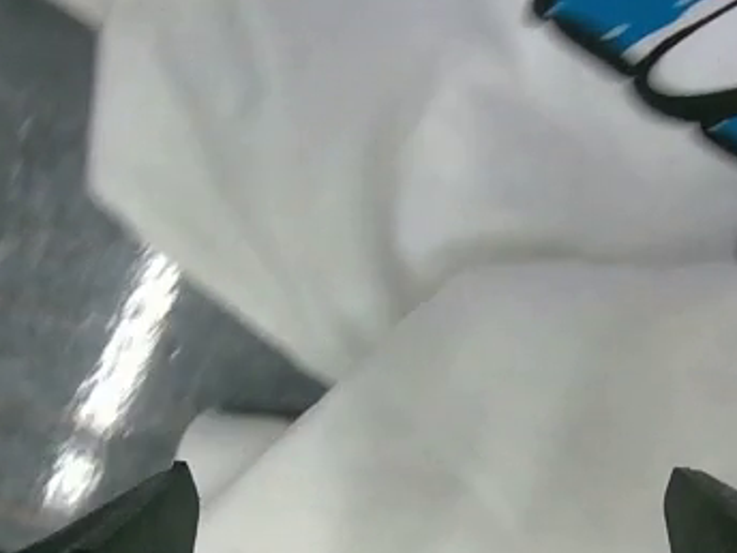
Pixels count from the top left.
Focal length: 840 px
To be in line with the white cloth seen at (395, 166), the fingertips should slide 1 cm to the left.
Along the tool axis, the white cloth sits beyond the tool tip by 12 cm.
